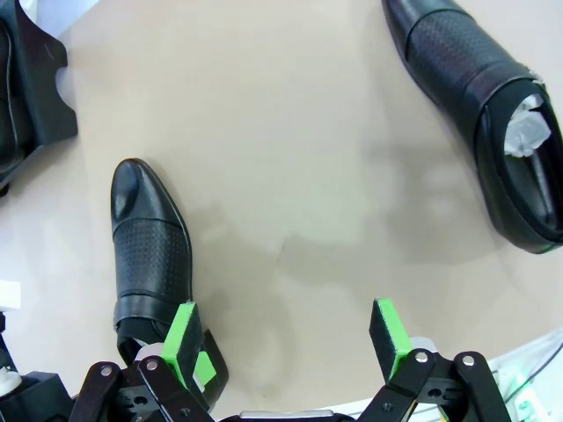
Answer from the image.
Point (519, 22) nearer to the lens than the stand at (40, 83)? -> Yes
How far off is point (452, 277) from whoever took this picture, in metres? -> 0.26 metres
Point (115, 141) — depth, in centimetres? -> 34 centimetres
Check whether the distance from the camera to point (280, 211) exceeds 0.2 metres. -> Yes
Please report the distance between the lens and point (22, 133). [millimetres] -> 273 millimetres
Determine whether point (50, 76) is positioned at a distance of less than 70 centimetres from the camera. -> Yes
